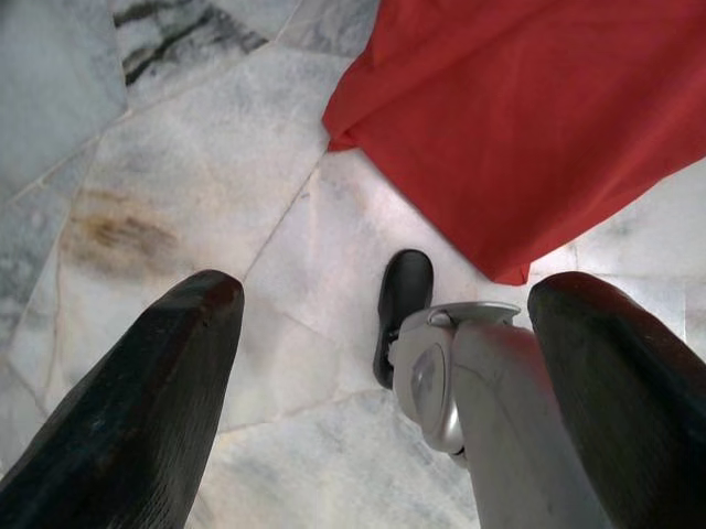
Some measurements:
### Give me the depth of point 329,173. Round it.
61 centimetres

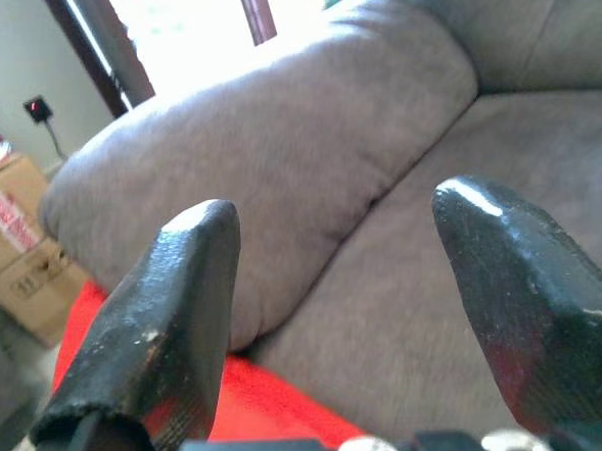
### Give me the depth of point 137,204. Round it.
34 centimetres

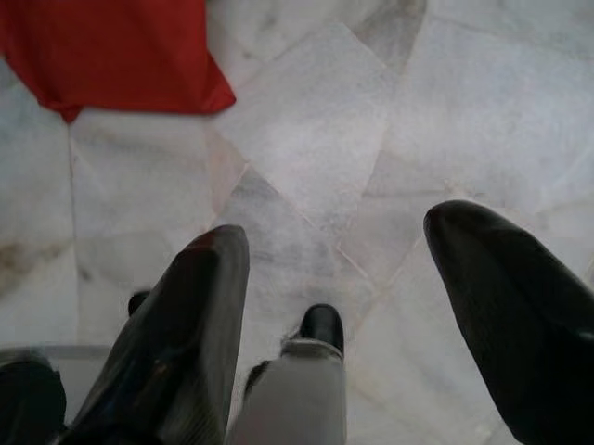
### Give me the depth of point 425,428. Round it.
63 centimetres

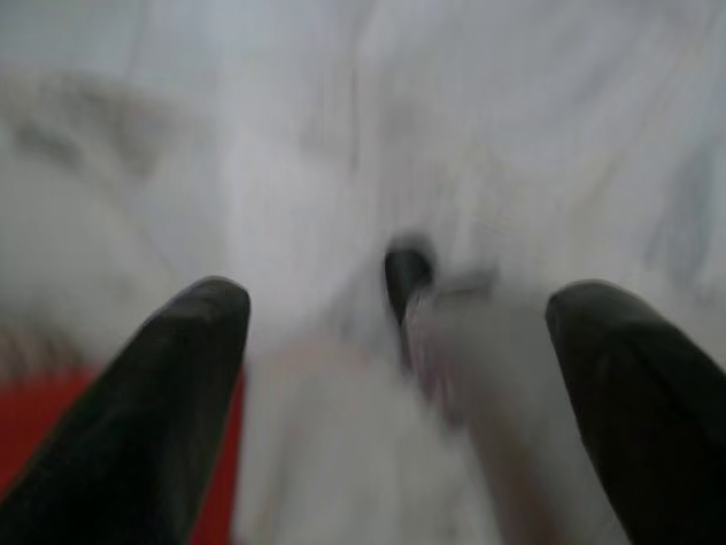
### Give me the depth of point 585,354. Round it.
8 centimetres

